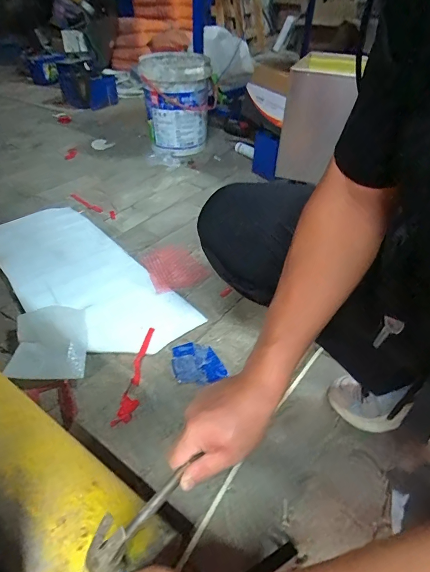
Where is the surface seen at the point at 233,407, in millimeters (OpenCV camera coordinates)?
(20, 130, 394)

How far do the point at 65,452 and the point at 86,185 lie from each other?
1133 millimetres

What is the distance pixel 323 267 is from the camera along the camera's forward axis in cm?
40.1

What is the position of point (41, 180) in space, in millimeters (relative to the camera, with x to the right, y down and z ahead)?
(-696, -423, 1484)

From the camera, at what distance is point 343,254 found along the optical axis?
39.7 cm

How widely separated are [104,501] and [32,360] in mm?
408

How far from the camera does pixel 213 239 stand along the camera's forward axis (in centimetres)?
55.6

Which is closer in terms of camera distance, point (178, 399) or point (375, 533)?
point (375, 533)

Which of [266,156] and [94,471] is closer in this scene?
[94,471]

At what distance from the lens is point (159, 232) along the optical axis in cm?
117.0

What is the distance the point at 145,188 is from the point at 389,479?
47.19 inches

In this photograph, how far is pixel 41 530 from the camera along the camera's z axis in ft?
1.370

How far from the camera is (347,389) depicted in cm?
70.2

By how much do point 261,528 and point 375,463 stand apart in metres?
0.229

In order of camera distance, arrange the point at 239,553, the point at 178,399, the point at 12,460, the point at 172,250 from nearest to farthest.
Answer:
the point at 12,460, the point at 239,553, the point at 178,399, the point at 172,250

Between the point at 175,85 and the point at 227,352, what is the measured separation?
119.1 centimetres

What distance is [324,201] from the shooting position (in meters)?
0.394

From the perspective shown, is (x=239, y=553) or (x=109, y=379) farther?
(x=109, y=379)

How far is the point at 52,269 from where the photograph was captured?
3.313 ft

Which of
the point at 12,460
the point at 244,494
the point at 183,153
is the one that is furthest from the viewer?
the point at 183,153

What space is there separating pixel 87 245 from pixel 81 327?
1.092 feet

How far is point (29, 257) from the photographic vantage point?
1.055 m

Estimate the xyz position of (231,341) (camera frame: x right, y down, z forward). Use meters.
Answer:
(0.038, 0.126, 0.844)
